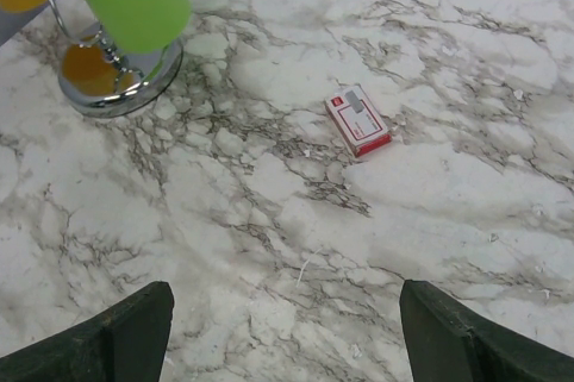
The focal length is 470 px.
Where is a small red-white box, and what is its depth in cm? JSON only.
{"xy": [365, 131], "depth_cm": 42.9}
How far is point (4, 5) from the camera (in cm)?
50.1
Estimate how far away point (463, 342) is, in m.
0.09
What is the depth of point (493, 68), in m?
0.45
